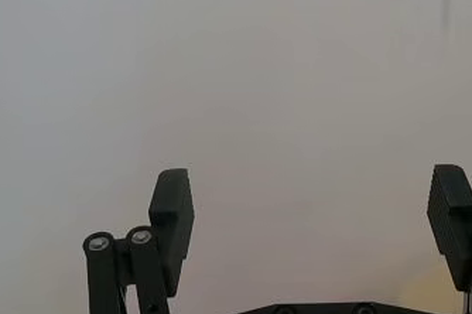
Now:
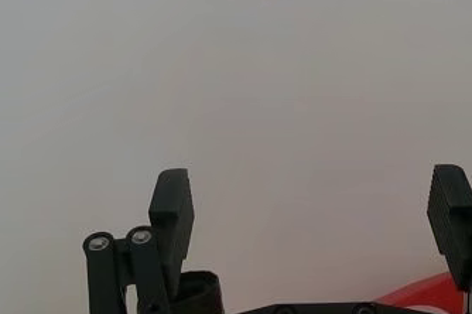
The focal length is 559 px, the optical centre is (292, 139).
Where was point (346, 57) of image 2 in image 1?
[269, 87]
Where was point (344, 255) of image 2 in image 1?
[267, 296]
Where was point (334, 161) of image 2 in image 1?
[256, 197]
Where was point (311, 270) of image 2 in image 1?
out of view
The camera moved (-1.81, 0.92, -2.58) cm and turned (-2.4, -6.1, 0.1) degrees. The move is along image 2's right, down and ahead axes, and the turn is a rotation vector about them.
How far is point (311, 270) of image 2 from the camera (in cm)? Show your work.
Match in image 1: out of view, so can't triangulate
Depth by eye ≈ 49.3 cm
